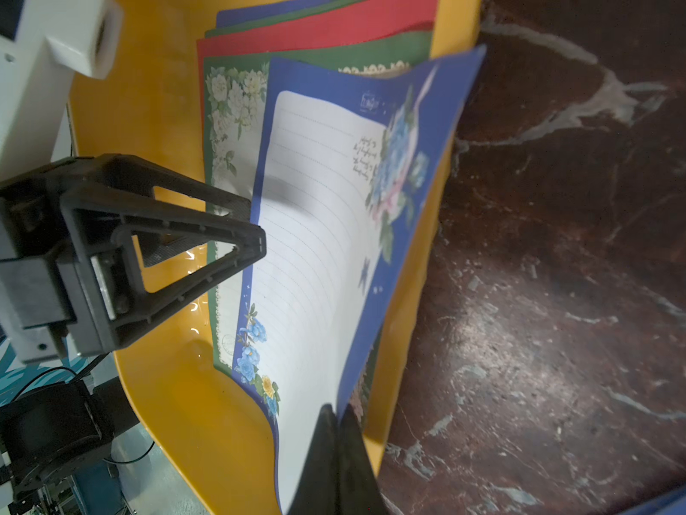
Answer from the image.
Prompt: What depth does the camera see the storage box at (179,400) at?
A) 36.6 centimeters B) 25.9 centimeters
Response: B

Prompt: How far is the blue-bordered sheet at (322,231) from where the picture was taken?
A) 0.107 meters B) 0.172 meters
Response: B

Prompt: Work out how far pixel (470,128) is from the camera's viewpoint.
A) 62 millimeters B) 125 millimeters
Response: B

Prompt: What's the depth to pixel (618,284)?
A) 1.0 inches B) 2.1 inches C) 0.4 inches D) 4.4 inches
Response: D

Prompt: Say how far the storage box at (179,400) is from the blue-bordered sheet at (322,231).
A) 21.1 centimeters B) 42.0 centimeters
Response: A

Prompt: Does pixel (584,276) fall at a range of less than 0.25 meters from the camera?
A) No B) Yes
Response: B

